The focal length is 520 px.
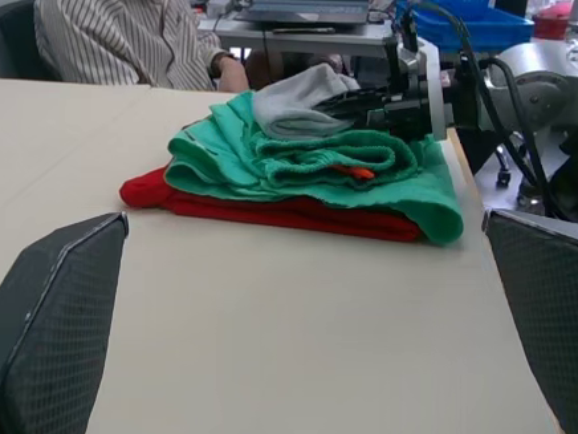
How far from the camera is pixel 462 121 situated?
42.5 cm

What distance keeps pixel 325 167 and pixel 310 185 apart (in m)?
0.018

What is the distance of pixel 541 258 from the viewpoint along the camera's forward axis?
86mm

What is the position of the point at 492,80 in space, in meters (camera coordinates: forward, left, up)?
(0.410, -0.157, 0.106)

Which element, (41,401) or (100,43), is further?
(100,43)

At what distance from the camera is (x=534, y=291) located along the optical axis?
0.090 metres

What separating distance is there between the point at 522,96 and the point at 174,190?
10.90 inches

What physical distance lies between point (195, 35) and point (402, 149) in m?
0.730

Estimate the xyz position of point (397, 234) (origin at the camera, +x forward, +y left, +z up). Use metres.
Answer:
(0.392, -0.078, -0.012)

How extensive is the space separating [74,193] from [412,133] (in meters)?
0.292

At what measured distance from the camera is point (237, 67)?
3.536 feet

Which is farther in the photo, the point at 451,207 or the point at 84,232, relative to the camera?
the point at 451,207

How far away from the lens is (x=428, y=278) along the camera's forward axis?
0.359 metres

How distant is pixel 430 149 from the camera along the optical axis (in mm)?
459

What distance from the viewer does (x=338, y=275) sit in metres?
0.355

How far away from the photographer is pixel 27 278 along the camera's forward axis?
6.8 cm

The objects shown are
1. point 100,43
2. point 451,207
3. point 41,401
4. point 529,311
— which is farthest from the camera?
point 100,43

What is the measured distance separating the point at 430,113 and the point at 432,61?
0.140 feet

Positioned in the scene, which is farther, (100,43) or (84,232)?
(100,43)

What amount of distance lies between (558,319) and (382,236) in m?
0.312

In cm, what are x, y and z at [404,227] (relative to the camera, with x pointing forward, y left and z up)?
(38.7, -8.3, -0.7)

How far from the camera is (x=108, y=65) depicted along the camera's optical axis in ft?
2.943

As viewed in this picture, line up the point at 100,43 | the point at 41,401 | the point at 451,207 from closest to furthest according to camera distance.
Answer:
the point at 41,401
the point at 451,207
the point at 100,43
